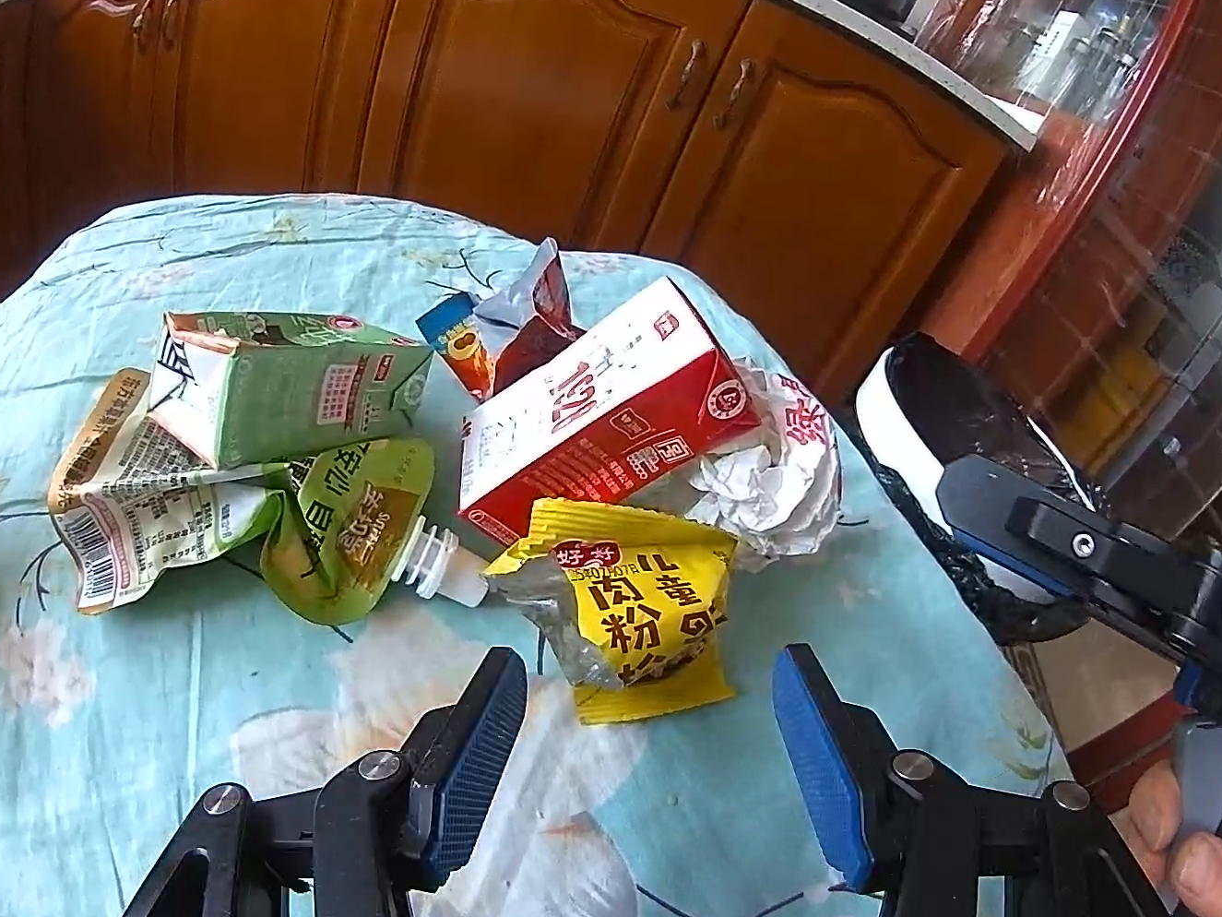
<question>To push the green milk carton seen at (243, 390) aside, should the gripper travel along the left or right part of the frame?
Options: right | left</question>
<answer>left</answer>
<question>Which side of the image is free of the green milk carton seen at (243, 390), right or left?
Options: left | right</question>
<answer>right</answer>
